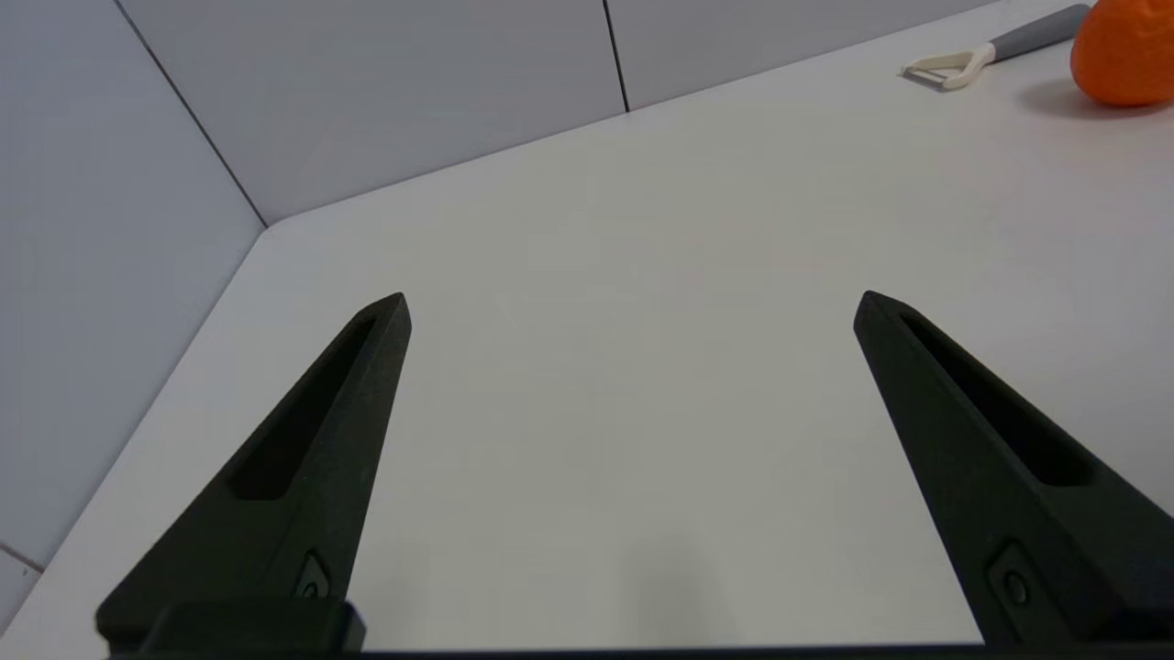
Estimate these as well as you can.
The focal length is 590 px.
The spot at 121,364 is thirty-two millimetres above the tabletop.
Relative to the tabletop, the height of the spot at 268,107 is one hundred seven millimetres.
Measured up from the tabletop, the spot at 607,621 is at zero millimetres.
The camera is two hundred fifteen millimetres above the tabletop.
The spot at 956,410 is one hundred thirty-nine millimetres above the tabletop.
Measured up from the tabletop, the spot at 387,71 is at one hundred five millimetres.
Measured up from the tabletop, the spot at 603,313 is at zero millimetres.
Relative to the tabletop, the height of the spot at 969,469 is one hundred thirty-five millimetres.
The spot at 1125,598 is one hundred forty-three millimetres above the tabletop.
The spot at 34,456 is thirty-nine millimetres above the tabletop.
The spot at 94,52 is one hundred ninety-one millimetres above the tabletop.
